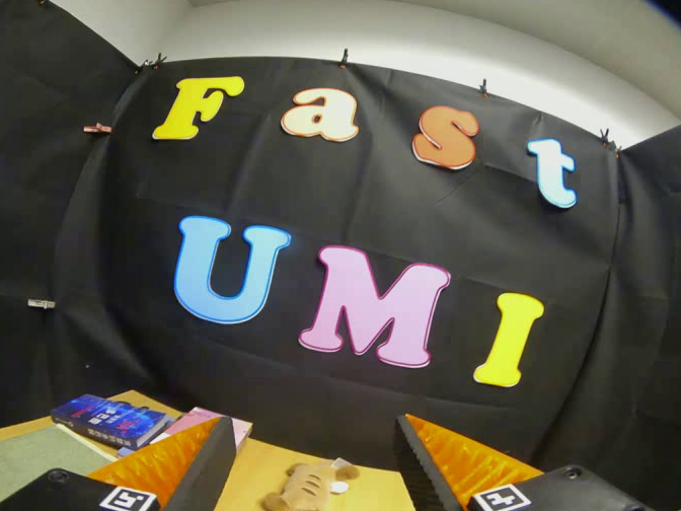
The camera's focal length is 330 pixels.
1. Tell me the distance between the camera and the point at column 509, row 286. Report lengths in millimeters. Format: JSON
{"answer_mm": 861}
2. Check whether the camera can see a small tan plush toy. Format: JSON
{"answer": true}
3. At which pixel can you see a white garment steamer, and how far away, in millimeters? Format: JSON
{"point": null, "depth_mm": null}
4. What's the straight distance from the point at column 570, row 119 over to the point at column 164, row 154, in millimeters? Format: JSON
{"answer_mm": 1578}
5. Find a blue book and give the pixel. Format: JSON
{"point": [110, 419]}
